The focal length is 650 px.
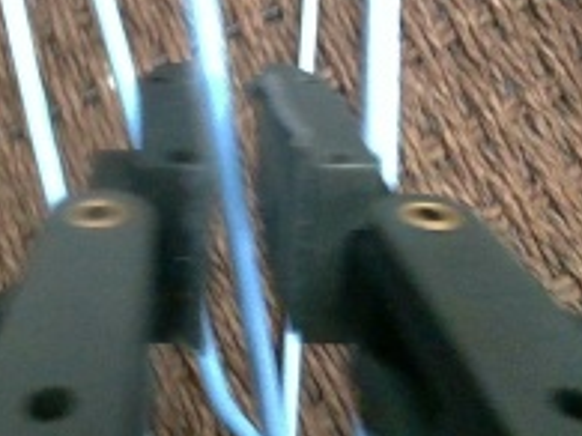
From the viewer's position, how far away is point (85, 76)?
0.172 m

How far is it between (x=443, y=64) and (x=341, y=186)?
11.4 cm

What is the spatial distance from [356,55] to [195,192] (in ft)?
0.370

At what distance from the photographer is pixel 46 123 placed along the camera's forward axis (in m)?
0.169

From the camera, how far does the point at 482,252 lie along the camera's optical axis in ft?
0.245

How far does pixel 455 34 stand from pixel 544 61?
2.6cm

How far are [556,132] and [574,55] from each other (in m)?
0.024

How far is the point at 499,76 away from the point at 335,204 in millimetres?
121

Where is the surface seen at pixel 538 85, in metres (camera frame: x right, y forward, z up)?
(0.067, 0.190, 0.037)

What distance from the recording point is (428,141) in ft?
0.603

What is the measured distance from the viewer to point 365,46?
0.186 m

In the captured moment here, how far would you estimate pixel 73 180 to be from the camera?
168mm

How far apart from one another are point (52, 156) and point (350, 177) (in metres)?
0.110

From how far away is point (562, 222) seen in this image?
185 mm

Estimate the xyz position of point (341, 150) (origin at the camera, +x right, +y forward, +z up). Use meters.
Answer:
(0.006, 0.088, 0.009)

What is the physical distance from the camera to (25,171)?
0.166 metres

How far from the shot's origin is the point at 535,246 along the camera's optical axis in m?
0.183

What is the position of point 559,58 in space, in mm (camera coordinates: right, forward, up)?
(74, 193, 45)
